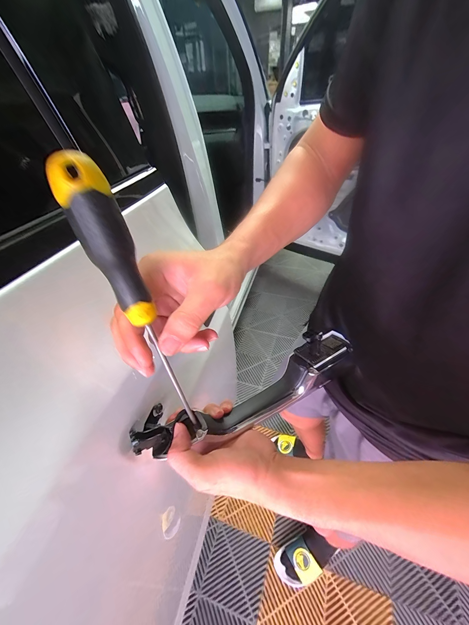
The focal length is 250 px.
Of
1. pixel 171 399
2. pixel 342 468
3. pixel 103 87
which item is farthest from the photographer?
pixel 103 87

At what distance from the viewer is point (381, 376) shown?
0.939 feet

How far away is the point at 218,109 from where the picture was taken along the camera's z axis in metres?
1.438

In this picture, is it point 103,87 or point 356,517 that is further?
point 103,87

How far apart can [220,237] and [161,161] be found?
37.4 centimetres

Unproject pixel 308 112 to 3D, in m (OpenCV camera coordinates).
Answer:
(0.392, -1.062, 1.327)

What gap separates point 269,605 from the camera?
80.0 centimetres

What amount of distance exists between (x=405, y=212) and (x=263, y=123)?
170.3 cm

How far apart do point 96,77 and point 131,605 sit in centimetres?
130.3

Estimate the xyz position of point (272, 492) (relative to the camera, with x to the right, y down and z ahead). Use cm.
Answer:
(3.5, 16.7, 23.1)

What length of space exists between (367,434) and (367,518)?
0.663 feet

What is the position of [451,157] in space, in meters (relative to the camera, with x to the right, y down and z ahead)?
(0.144, -0.103, 0.166)

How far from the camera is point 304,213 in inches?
12.89

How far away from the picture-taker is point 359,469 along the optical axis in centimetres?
23.4

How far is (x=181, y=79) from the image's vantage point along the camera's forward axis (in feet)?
2.294

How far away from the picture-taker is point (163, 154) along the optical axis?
989 millimetres

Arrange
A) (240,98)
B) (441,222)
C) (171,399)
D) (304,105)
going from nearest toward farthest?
(441,222)
(171,399)
(304,105)
(240,98)

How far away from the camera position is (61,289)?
19.7cm

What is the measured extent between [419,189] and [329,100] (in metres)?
0.180

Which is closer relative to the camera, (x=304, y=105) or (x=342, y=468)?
(x=342, y=468)

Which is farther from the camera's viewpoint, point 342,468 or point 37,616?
point 37,616

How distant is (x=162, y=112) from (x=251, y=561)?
159.2 centimetres

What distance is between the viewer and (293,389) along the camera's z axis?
0.329 meters
